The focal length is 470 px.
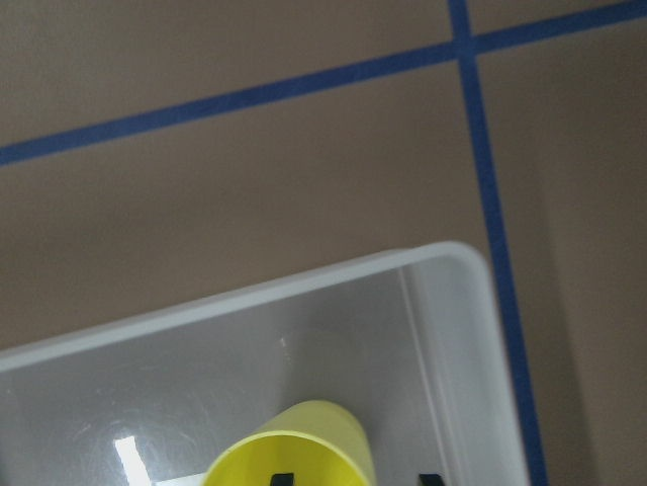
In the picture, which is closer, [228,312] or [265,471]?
[265,471]

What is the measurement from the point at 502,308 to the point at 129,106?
226 mm

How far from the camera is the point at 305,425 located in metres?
0.205

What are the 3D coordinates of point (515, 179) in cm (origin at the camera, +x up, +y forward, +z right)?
(3.5, 24.9, 10.1)

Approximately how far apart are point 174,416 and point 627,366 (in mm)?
251

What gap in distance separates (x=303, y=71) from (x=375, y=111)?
4.3cm

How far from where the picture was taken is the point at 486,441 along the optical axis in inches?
10.26

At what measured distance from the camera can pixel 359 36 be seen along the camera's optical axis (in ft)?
0.797

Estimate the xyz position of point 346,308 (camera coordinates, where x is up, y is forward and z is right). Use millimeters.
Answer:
(-34, 254, 12)

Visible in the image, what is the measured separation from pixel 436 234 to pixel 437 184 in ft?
0.086

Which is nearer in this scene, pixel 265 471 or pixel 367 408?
pixel 265 471

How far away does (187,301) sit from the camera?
255mm

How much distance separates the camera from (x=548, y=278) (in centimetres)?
25.4

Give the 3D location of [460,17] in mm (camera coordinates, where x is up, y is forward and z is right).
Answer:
(117, 242, 70)

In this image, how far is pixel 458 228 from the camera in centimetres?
25.1

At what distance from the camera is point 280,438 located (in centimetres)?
24.3

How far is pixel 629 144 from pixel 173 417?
286mm

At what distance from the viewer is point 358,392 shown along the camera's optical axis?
0.258 m

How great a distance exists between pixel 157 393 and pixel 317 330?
9.5cm

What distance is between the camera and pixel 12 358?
0.258 meters
